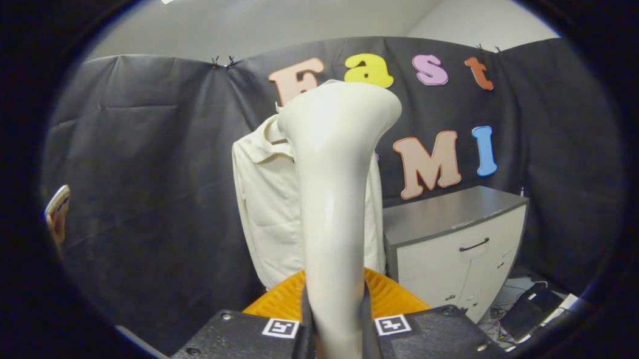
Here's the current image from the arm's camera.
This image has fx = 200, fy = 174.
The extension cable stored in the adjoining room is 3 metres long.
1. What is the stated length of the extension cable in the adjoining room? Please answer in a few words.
3 metres
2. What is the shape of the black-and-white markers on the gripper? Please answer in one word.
Square
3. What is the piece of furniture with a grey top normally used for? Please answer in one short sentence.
It is normally used for storing household items.
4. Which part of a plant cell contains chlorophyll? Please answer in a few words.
The chloroplasts
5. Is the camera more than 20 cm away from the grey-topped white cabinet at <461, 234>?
yes
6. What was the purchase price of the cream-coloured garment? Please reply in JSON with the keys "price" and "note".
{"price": null, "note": "The purchase price cannot be determined from the photo."}
